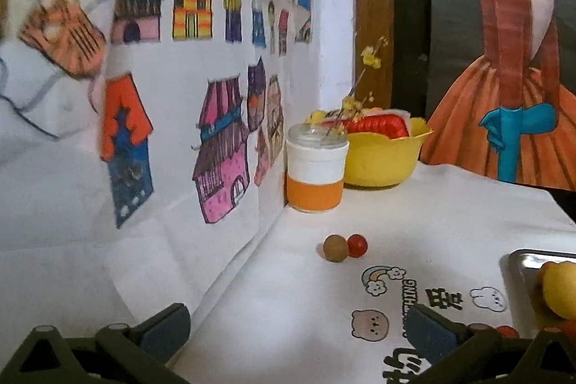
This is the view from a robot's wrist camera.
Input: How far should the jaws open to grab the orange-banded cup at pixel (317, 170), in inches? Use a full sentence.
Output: The real width of the orange-banded cup at pixel (317, 170) is roughly 3.0 in.
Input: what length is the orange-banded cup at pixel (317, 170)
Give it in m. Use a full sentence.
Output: The estimate for the length of the orange-banded cup at pixel (317, 170) is 0.121 m.
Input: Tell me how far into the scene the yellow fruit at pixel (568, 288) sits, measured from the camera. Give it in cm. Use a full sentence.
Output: The yellow fruit at pixel (568, 288) lies at roughly 23.8 cm from the camera.
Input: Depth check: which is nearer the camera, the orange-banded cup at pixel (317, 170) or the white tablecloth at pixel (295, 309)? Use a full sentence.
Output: Between the white tablecloth at pixel (295, 309) and the orange-banded cup at pixel (317, 170), the nearer to the camera turns out to be the white tablecloth.
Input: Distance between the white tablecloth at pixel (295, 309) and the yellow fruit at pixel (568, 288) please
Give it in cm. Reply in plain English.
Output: Straight-line distance, the white tablecloth at pixel (295, 309) to the yellow fruit at pixel (568, 288): 26.1 cm.
